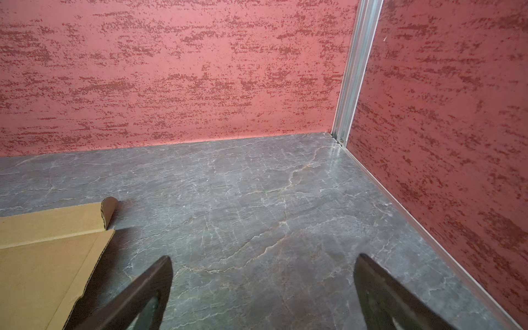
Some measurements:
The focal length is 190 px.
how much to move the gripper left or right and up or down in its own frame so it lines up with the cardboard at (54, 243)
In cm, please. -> left by 26.4 centimetres and down by 10.9 centimetres
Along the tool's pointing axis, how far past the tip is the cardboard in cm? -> 10.9 centimetres
